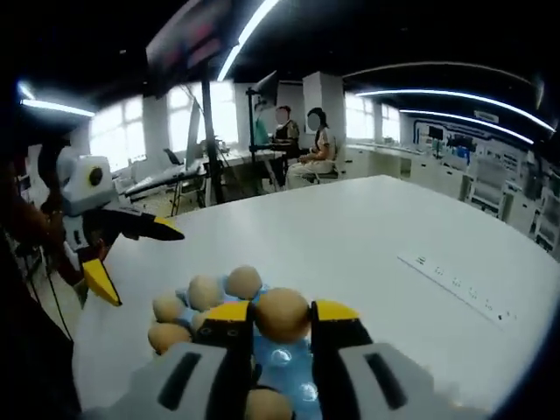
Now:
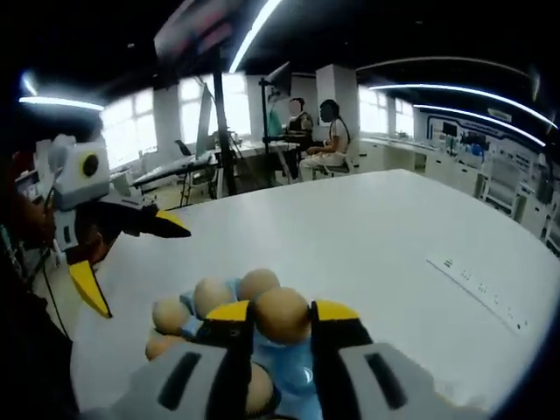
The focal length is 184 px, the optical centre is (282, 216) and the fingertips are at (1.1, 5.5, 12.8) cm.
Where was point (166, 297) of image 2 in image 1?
[164, 293]
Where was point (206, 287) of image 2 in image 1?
[199, 284]
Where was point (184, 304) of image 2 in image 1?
[180, 299]
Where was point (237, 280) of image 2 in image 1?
[225, 276]
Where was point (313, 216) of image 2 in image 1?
[297, 221]
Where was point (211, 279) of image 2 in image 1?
[203, 277]
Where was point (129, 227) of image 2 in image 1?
[130, 231]
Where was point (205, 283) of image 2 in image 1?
[198, 281]
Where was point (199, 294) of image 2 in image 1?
[193, 290]
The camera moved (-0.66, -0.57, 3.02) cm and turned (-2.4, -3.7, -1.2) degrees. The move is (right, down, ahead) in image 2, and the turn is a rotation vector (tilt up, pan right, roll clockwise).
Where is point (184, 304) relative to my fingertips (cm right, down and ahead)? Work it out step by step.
Match in image 1: (180, 299)
Lens distortion: too large to triangulate
Depth ≈ 15.2 cm
Right of the camera ≈ -10.0 cm
Down from the camera ≈ 9.0 cm
From the fingertips = (right, down, depth) − fingertips = (-10.0, 9.0, 15.2) − (1.1, 5.5, 12.8) = (-11.1, 3.5, 2.4) cm
Would the fingertips close on that exact spot? no
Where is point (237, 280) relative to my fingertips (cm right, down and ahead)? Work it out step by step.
Match in image 1: (225, 276)
Lens distortion: small
Corrected for the turn = (225, 276) rotated by (2.4, 3.7, 1.2) degrees = (237, 266)
Disparity in y = 266 − 280 = -14 px
Pixels from centre = 266 − 216 = 50 px
Depth = (focal length × move down − pixels from centre × move ahead) / disparity = (184 × (-0.57) − 50 × 3.02) / (-14) = (-104.88 − 151) / (-14) = -255.88 / (-14) = 18.3 cm
Right of the camera ≈ -4.7 cm
Down from the camera ≈ 6.8 cm
From the fingertips = (right, down, depth) − fingertips = (-4.7, 6.8, 18.3) − (1.1, 5.5, 12.8) = (-5.8, 1.3, 5.5) cm
Would the fingertips close on that exact spot? no
